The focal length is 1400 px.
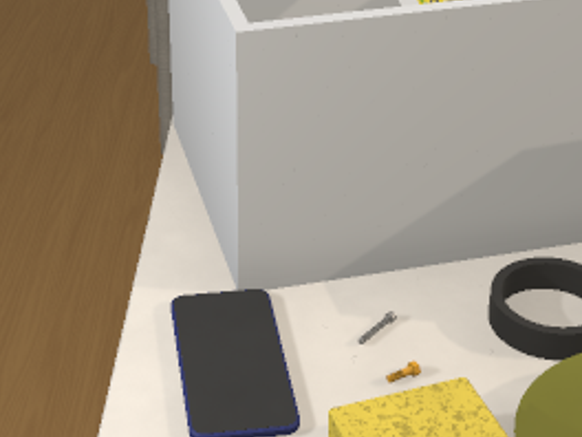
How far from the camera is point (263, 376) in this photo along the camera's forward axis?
96.9 cm

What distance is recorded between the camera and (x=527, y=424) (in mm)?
915

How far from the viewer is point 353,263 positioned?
1.070 m

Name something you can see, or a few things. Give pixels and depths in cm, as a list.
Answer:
- phone [232, 367]: 97.6 cm

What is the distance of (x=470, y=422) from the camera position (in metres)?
0.889

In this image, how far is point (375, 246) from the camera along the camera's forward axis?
3.499 ft

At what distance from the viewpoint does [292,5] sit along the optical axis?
121.6 cm

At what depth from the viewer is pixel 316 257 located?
3.469ft
